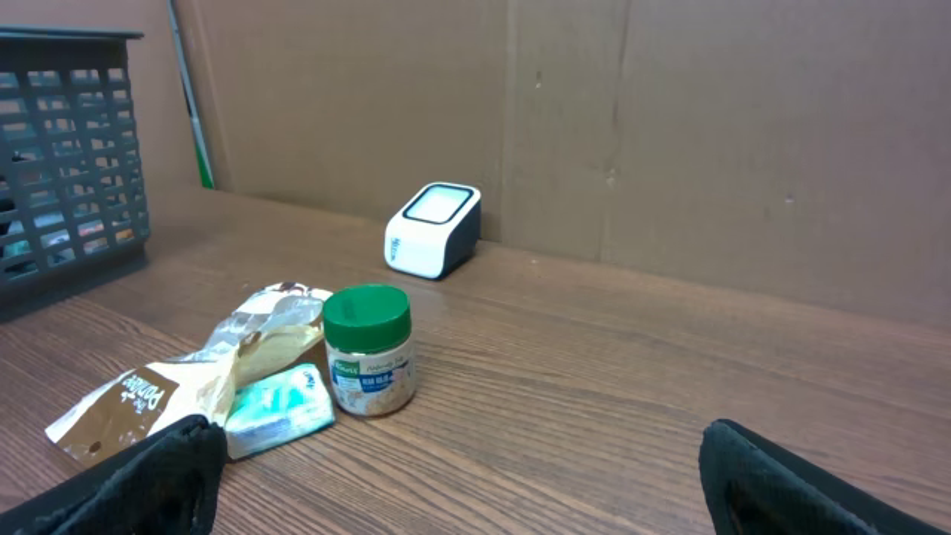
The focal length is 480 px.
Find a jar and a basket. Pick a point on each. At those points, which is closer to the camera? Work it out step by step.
Jar: pixel (367, 324), depth ≈ 34.1 cm
Basket: pixel (75, 213), depth ≈ 53.6 cm
Compare the depths: 34.1 < 53.6
Closer: jar
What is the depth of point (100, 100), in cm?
52.8
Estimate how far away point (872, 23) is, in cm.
44.1
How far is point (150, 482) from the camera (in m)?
0.072
